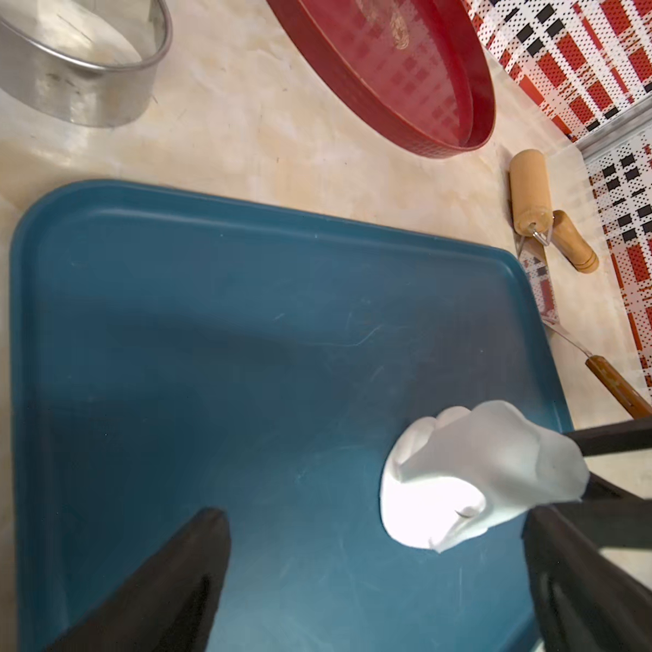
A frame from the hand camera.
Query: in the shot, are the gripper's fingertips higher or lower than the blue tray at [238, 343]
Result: In the shot, the gripper's fingertips appear lower than the blue tray at [238, 343].
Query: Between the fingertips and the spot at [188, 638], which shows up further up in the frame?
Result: The fingertips are further up in the frame.
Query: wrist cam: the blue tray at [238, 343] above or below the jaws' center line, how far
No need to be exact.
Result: About 3 mm up.
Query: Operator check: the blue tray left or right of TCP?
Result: Left, judging by the image.
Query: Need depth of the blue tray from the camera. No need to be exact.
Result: Looks like 170 mm.
